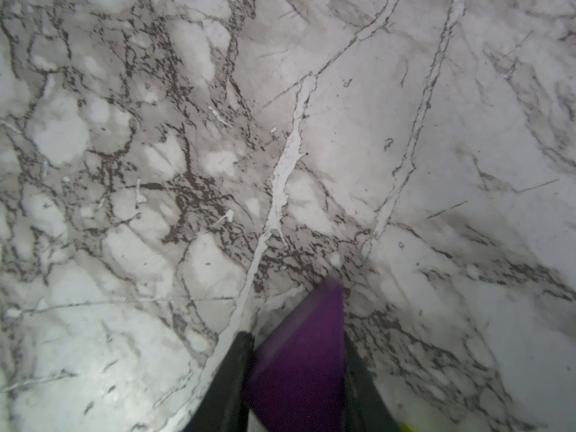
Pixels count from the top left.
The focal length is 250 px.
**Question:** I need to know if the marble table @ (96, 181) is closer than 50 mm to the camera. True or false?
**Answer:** False.

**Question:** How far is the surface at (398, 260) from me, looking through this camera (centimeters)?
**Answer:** Around 10.4 cm.

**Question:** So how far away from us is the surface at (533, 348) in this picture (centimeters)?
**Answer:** Around 10.0 cm.

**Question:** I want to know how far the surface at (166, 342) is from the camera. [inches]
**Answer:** Roughly 3.8 in from the viewpoint.

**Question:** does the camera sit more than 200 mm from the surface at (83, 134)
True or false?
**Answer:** False.

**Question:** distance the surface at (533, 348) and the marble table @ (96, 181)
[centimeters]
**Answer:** Close to 18.6 cm.

